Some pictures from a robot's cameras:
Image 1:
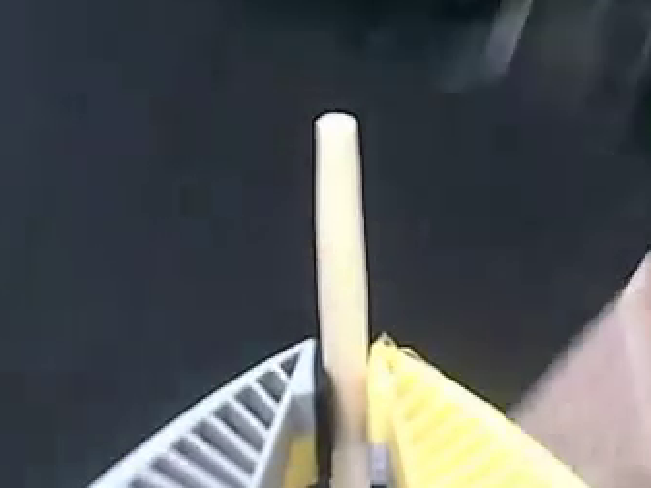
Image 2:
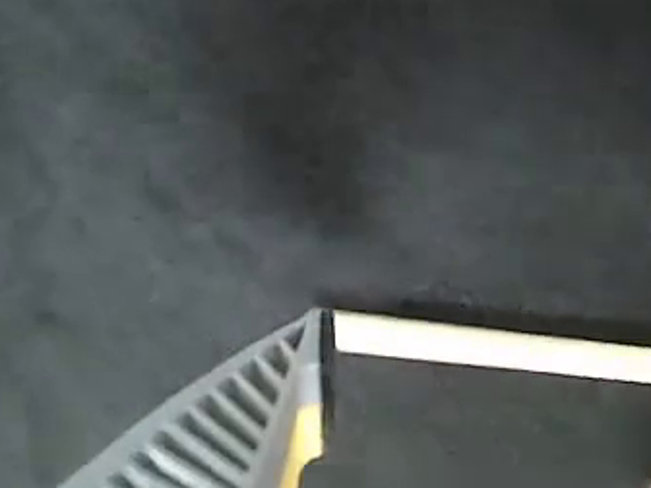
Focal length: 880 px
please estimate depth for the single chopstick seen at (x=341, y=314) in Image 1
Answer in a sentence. It's 0.131 metres away.
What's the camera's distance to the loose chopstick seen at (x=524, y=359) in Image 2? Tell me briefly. Maybe 0.149 metres.
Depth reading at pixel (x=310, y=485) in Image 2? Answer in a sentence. It's roughly 0.166 metres from the lens.
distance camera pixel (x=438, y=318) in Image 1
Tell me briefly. Roughly 0.462 metres.
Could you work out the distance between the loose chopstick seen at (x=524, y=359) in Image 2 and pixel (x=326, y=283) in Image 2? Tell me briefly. Around 0.036 metres, point to point.
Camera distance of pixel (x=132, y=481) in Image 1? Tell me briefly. Roughly 0.100 metres from the viewpoint.
